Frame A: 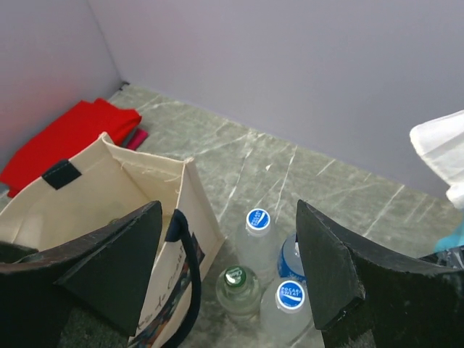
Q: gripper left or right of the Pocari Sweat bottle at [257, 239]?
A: Left.
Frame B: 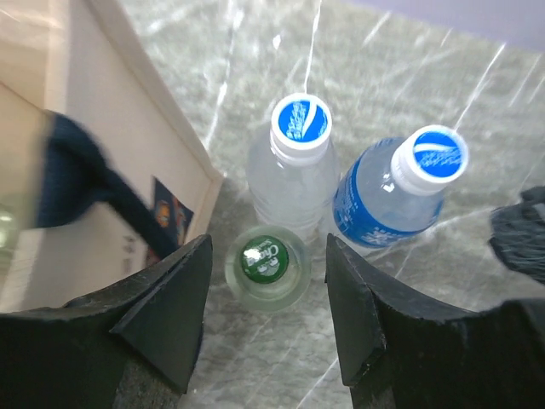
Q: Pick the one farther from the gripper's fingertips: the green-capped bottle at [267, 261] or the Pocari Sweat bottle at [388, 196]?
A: The Pocari Sweat bottle.
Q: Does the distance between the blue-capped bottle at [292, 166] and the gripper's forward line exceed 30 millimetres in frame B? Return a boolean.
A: False
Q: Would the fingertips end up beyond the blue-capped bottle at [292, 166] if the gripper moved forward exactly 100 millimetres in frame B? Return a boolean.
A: True
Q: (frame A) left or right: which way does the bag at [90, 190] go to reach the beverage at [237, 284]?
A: Right.
